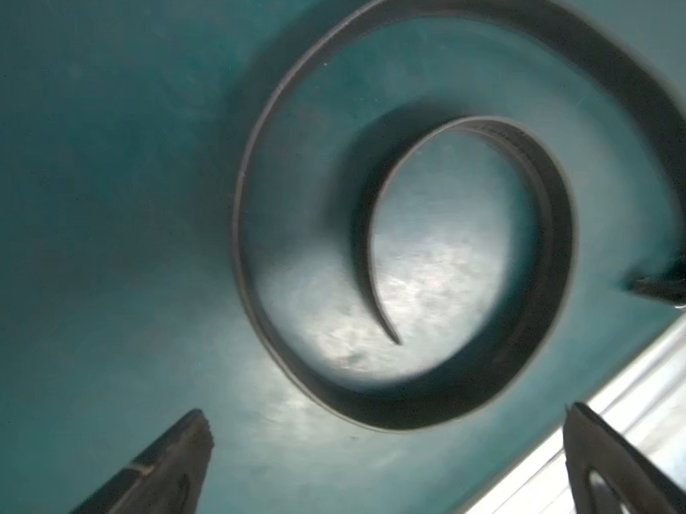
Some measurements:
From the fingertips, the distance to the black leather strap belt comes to 15 centimeters.
